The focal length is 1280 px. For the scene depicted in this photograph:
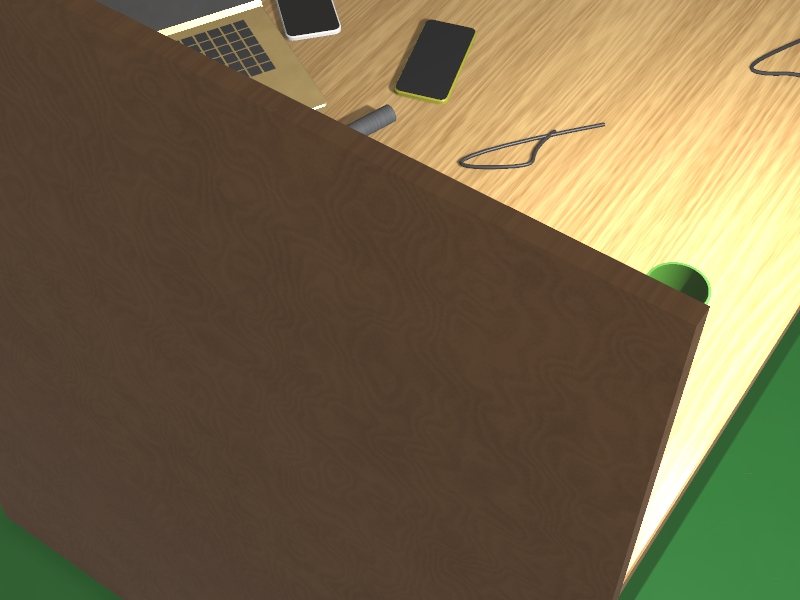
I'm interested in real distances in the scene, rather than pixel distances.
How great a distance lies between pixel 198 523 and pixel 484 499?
0.65 meters

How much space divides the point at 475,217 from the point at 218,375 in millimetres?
526

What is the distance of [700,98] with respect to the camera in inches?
66.61

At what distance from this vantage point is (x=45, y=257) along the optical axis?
140.5cm

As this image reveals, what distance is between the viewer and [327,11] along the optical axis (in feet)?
5.86

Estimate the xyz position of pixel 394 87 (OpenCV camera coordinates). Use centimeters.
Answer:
(-0.7, -28.1, 169.3)

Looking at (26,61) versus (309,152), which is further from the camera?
(26,61)

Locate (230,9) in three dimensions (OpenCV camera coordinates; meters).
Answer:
(-0.235, -0.402, 1.772)

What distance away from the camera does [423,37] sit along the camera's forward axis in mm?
1753

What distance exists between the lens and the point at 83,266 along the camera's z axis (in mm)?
1360

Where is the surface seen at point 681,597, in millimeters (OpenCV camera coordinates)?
(493, 521, 2241)

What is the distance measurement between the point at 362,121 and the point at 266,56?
0.19 metres

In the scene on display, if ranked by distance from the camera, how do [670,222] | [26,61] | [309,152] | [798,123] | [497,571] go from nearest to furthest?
[309,152] → [26,61] → [497,571] → [670,222] → [798,123]

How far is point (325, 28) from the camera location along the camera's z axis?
5.789 feet

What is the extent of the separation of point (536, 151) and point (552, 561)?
621 millimetres

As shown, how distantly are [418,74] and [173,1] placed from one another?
34.9 cm

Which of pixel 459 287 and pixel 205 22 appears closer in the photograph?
pixel 459 287

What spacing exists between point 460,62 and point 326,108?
197 millimetres

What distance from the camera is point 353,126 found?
162.2 centimetres

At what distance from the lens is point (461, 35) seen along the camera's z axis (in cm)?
175.6

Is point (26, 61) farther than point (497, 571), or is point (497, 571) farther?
point (497, 571)

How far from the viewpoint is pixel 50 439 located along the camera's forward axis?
6.072 feet

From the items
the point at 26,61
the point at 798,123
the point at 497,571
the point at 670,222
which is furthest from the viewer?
the point at 798,123
